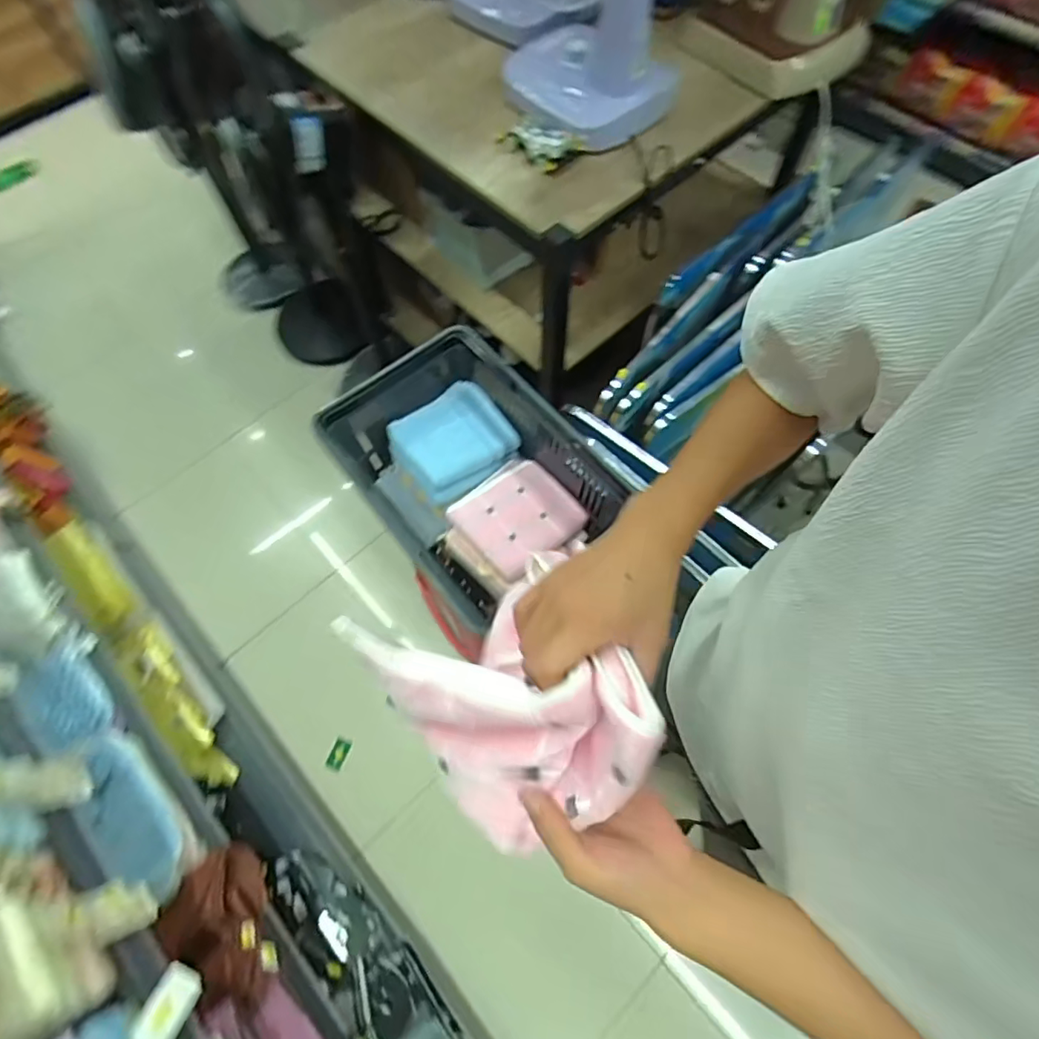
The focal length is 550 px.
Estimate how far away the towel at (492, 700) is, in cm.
36.9
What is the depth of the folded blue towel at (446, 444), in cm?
102.2
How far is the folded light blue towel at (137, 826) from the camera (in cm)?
91.7
